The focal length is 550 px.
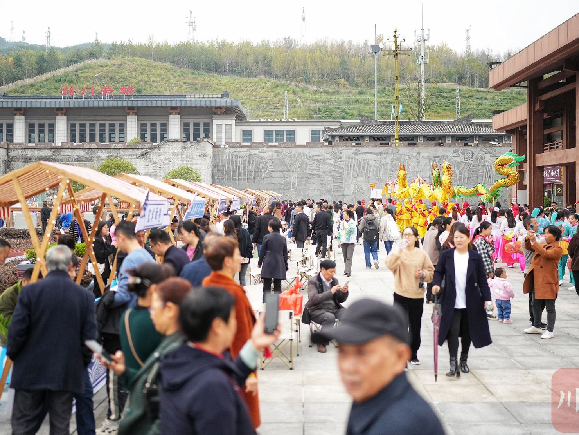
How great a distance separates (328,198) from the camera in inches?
1599

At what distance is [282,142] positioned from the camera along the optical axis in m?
40.9

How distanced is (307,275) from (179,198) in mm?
2722

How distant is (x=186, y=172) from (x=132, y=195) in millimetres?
31084

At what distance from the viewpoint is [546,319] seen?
870cm

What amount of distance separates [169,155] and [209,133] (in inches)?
354

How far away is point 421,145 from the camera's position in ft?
133

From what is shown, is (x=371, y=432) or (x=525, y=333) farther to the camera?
(x=525, y=333)

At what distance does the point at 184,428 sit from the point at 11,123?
53.5 meters

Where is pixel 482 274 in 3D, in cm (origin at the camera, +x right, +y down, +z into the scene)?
(207, 61, 596)

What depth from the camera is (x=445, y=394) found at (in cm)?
541

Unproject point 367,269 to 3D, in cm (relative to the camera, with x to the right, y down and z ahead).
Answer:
(201, 133, 1421)

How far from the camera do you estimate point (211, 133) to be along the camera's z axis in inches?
1884

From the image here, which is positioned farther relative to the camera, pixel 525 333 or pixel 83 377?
pixel 525 333

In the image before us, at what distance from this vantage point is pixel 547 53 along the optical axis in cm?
2048

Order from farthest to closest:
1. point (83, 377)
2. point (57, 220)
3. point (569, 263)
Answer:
point (57, 220) → point (569, 263) → point (83, 377)

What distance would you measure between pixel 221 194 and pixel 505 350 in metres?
8.80

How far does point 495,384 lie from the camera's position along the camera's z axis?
569 cm

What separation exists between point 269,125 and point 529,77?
28.1 m

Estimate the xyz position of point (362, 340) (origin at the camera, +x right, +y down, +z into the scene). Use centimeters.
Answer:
(21, 36, 164)

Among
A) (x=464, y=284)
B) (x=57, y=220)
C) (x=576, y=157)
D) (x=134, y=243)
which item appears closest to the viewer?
(x=134, y=243)

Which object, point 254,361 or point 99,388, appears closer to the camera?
point 254,361

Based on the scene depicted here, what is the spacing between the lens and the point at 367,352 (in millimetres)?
1667
